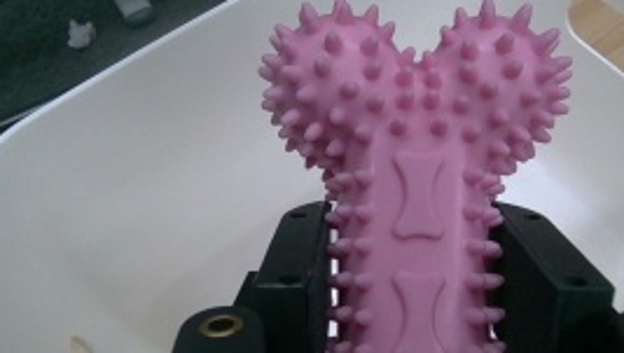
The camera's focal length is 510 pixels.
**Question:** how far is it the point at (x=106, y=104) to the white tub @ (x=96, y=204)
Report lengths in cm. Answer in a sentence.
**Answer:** The Euclidean distance from the point at (x=106, y=104) to the white tub @ (x=96, y=204) measures 4.4 cm.

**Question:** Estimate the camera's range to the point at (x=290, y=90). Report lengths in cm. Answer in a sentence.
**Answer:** From where the picture was taken, the point at (x=290, y=90) is about 8.1 cm away.

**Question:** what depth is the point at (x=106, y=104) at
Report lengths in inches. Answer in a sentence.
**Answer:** The estimated depth of the point at (x=106, y=104) from the camera is 6.9 in.

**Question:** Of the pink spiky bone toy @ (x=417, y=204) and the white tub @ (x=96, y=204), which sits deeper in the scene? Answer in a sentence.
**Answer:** Of the pink spiky bone toy @ (x=417, y=204) and the white tub @ (x=96, y=204), the one with the larger depth is the white tub.

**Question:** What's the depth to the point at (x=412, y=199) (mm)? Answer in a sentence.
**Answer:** Measured from the camera, the point at (x=412, y=199) is 73 mm away.

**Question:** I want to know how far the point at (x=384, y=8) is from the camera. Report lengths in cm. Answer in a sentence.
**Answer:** The point at (x=384, y=8) lies at roughly 22.7 cm from the camera.

